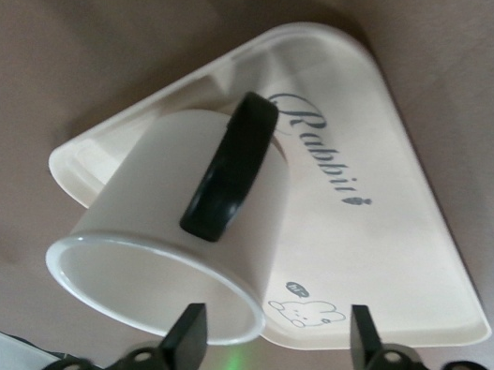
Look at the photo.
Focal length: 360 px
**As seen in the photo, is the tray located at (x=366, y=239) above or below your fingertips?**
Above

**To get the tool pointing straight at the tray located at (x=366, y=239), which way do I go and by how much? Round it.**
2 inches to the right, 1 inch up

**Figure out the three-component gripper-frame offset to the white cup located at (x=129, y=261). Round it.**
3 inches to the left, 1 inch up, 1 inch forward

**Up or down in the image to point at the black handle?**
Up

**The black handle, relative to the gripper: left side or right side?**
Left

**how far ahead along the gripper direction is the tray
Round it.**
3 inches

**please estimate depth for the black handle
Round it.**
5 inches

